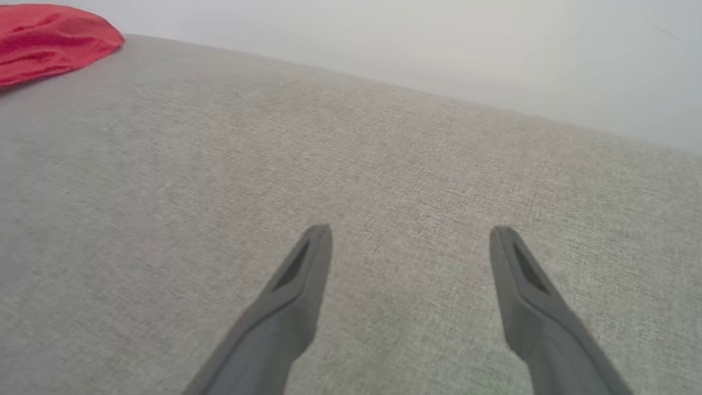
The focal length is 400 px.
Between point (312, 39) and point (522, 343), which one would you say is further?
point (312, 39)

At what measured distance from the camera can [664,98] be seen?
0.378 m

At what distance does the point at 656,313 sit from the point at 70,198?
0.315 metres

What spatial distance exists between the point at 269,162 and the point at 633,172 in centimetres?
22.7

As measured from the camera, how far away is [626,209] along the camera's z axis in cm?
20.4

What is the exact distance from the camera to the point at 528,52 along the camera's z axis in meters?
0.421

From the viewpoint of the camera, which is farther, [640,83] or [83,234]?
[640,83]

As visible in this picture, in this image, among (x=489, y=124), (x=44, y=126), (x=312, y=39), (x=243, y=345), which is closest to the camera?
(x=243, y=345)

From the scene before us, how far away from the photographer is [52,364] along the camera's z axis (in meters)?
0.184

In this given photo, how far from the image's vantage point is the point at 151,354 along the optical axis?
18.0 cm

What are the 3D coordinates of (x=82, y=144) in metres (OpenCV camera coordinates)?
(-0.185, -0.038, 0.300)

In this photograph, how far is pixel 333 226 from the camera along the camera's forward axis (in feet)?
0.702

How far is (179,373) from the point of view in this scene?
172 millimetres

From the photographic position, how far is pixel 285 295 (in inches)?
3.45

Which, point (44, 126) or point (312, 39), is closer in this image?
point (44, 126)

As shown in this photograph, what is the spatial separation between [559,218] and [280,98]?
0.743 ft

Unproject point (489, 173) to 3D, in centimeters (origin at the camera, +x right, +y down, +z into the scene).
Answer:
(8.3, -1.4, 23.4)

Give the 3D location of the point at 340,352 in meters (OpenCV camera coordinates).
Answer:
(-0.004, 0.062, 0.168)

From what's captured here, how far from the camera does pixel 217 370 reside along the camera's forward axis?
0.072 meters

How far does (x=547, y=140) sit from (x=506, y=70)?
0.224m

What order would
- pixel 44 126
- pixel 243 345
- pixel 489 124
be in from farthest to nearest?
pixel 44 126
pixel 489 124
pixel 243 345

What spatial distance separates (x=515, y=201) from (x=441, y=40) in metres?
0.317

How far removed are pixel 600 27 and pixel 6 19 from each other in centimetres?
60.2
